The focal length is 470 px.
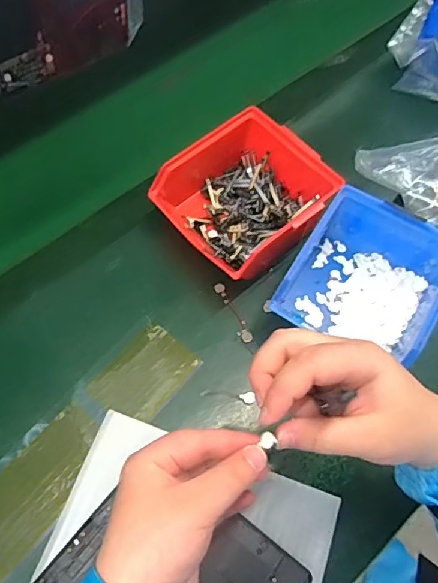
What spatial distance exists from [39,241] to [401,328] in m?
0.368

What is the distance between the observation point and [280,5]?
2.196 ft

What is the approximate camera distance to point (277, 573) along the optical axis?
0.326 meters

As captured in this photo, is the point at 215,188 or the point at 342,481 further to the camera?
the point at 215,188

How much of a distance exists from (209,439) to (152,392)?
0.147 metres

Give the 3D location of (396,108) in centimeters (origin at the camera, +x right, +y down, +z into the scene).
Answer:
(20.6, -21.1, 61.0)

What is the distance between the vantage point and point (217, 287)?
448 millimetres

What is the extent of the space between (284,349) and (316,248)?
226 mm

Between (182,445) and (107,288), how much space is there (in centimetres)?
22.1

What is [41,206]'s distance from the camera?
0.490m

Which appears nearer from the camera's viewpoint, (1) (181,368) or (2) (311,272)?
(1) (181,368)

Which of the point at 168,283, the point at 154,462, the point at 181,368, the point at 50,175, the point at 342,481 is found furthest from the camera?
the point at 50,175

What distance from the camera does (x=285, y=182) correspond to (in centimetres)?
48.4

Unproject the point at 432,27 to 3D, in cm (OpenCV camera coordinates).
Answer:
(23.7, -29.3, 59.9)

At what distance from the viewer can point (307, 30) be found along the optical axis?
65.1 centimetres

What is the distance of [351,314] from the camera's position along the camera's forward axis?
0.443 metres

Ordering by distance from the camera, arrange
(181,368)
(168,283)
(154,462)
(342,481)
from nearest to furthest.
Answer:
(154,462), (342,481), (181,368), (168,283)

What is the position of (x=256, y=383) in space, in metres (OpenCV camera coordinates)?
(0.021, 0.055, 0.269)

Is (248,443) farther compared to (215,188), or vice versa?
(215,188)

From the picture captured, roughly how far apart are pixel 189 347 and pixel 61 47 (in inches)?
9.53

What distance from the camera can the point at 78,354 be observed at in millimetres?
408

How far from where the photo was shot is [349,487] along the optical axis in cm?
36.2

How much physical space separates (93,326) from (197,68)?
0.363m
